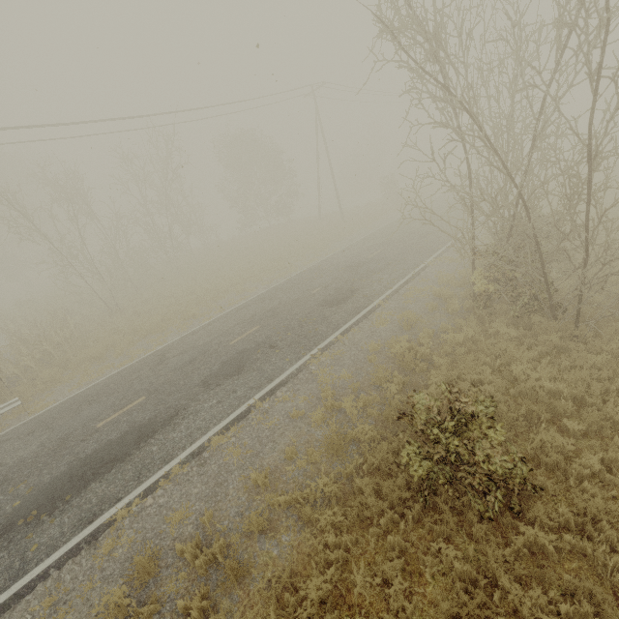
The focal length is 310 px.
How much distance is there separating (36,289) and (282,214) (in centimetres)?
3221

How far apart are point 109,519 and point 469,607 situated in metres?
7.14

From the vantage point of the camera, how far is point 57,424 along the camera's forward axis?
10.5 m

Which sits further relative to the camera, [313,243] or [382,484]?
[313,243]

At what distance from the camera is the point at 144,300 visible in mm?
22188

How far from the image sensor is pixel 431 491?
6.03 metres

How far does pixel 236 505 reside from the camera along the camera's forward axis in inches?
261

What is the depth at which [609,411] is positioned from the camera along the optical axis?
6461 mm

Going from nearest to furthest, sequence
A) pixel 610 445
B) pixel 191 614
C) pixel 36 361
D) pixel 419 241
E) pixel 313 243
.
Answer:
1. pixel 191 614
2. pixel 610 445
3. pixel 36 361
4. pixel 419 241
5. pixel 313 243

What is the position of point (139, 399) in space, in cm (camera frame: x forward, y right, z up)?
(1058, -580, -309)

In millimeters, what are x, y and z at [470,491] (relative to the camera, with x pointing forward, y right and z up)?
(5477, 2850, -3226)

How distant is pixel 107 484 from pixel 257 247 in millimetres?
23999

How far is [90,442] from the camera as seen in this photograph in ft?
30.1

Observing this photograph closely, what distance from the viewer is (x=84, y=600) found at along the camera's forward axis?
18.5 feet

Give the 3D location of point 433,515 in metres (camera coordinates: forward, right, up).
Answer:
(5.69, 2.28, -3.78)

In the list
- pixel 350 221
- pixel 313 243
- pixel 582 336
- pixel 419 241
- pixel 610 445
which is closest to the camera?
pixel 610 445

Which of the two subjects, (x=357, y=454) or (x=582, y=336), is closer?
(x=357, y=454)

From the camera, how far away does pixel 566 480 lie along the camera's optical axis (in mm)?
5754

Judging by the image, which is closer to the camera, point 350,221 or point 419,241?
point 419,241

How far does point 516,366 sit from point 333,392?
4847 millimetres

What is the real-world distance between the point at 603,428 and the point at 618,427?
1.12 feet

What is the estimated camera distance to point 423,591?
4812mm

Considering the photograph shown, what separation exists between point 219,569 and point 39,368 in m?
15.0
